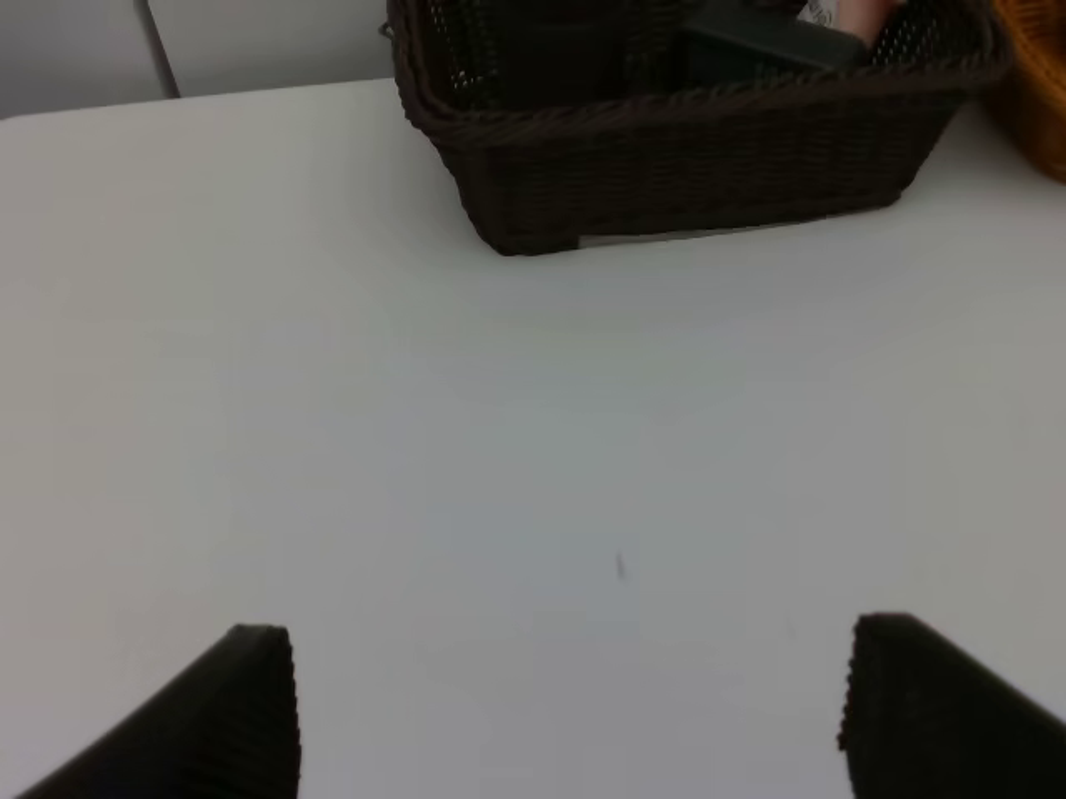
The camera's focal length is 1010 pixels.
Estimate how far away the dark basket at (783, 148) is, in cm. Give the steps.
True span: about 25.6 cm
Edge pixels: (418, 127), (943, 127)
Apparent span = 943 - 418 = 525 px
Distance from the camera = focal length * true span / apparent span = 1010 * 25.6 / 525 = 49.2 cm
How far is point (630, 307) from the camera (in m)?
0.505
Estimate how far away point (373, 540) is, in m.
0.427
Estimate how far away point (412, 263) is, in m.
0.525
